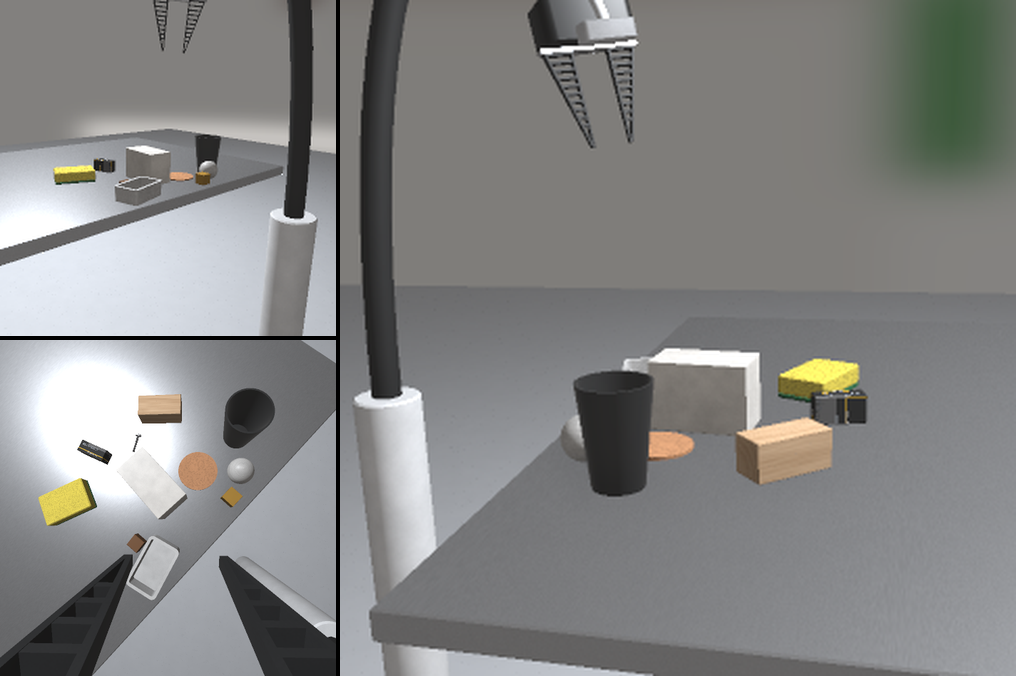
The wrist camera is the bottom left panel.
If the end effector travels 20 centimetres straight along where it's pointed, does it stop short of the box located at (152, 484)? Yep
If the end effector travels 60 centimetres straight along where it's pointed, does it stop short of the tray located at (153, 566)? Nope
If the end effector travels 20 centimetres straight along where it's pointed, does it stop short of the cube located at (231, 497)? Yep
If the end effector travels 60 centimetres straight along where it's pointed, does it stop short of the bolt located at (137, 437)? Nope
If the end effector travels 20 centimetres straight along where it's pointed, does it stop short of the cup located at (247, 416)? Yep
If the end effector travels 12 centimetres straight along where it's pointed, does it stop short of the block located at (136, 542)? Yep
